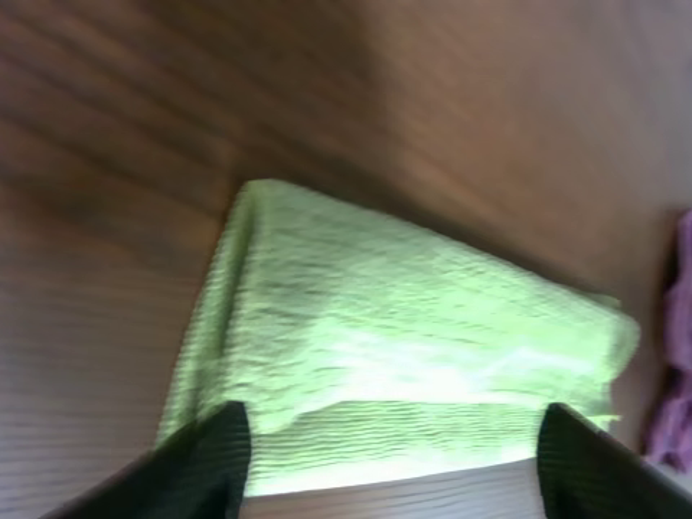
Input: Pixel column 369, row 438 or pixel column 18, row 71, farther from camera? Tell me briefly.
Output: The farther one is pixel column 369, row 438.
Input: Work out how far pixel column 340, row 265 is from the camera's viewpoint. Tell me briefly.
Output: Roughly 169 mm from the viewpoint.
Input: Range to pixel column 562, row 100? Tell me briefly.
Output: Estimated at 268 mm.
Input: Could you estimate how much farther pixel column 509, row 143 is from the camera than pixel column 237, row 374? Tell me briefly.
Output: 91 mm.
